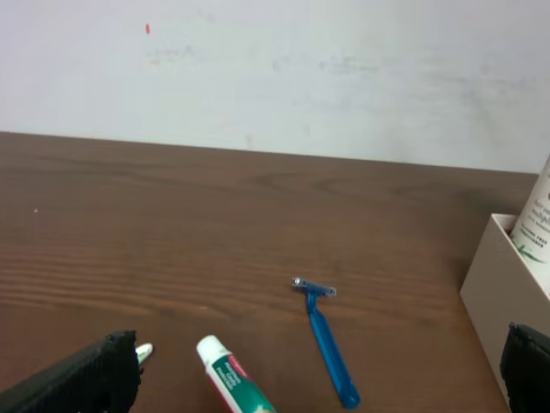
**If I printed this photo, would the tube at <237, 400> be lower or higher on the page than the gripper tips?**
lower

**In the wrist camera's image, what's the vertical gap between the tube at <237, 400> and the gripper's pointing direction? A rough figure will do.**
down by 5 inches

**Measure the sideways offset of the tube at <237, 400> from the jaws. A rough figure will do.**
left by 2 inches

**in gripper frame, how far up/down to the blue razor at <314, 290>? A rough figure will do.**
down by 6 inches

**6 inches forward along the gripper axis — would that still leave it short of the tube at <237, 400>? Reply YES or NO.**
NO

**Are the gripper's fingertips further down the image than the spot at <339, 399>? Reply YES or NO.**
NO

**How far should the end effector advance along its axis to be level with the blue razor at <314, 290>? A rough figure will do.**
8 inches

